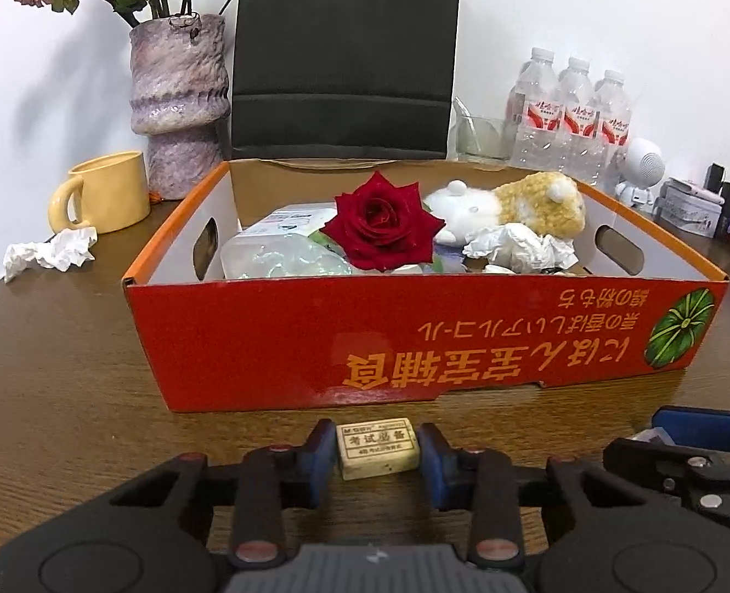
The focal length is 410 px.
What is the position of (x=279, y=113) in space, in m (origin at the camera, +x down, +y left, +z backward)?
(-0.213, 0.099, -0.436)

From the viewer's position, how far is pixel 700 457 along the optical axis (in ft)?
0.317

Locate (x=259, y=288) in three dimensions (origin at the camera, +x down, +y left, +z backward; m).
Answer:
(-0.003, 0.038, -0.146)

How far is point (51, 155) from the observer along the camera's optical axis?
20.83 inches

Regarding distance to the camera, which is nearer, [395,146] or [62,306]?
[62,306]

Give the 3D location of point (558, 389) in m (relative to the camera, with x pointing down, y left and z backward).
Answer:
(0.049, -0.104, -0.200)

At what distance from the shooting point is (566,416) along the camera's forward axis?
18.2cm

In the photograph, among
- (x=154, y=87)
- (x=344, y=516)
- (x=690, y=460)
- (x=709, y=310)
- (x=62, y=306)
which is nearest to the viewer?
(x=690, y=460)

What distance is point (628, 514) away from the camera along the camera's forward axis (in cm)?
5.7

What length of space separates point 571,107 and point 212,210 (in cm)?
49.4

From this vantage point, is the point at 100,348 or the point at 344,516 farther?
the point at 100,348

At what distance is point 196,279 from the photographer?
22.5 centimetres

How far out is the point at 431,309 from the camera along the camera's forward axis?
0.159 metres

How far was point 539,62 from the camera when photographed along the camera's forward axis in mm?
472

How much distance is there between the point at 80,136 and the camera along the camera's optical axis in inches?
20.58

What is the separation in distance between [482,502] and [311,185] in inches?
12.63

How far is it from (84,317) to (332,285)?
217mm

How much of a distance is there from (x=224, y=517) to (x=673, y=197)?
773mm

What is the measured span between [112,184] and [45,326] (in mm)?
200

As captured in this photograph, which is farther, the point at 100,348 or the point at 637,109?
the point at 637,109

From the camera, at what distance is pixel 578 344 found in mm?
183

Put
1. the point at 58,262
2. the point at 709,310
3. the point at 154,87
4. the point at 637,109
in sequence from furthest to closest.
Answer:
the point at 637,109 > the point at 154,87 > the point at 58,262 > the point at 709,310

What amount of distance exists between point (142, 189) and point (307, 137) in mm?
200
